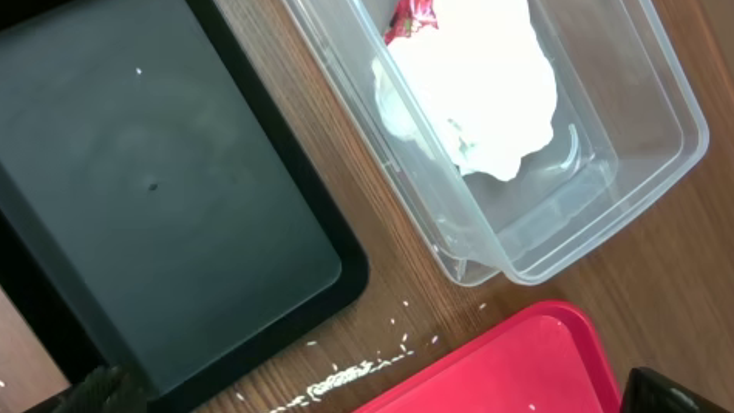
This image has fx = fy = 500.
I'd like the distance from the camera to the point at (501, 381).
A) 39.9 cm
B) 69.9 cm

A) 39.9 cm

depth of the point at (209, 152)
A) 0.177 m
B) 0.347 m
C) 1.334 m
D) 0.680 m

B) 0.347 m

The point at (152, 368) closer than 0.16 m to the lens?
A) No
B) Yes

A) No

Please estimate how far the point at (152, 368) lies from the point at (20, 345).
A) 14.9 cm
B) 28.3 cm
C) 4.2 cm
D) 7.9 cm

D) 7.9 cm

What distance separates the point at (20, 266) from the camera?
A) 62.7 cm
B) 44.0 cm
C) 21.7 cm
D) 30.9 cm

D) 30.9 cm

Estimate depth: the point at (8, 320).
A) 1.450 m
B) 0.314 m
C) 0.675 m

B) 0.314 m

